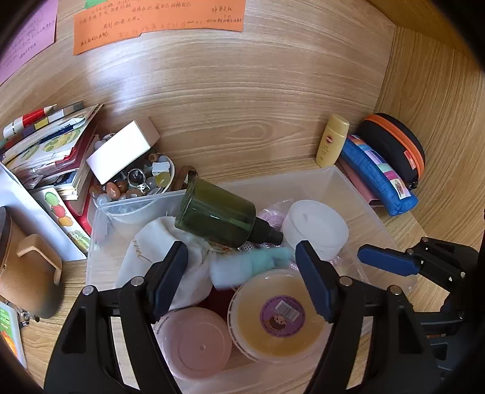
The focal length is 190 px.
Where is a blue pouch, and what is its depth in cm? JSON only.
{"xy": [379, 179], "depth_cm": 23.1}
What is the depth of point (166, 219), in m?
0.134
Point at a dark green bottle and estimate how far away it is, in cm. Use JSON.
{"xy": [218, 215], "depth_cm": 12.7}
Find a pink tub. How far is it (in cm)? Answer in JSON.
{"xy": [194, 342], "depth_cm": 8.9}
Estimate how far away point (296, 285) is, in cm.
11.1
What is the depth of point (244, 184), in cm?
16.6
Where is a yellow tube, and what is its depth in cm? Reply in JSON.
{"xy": [330, 141], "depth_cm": 28.2}
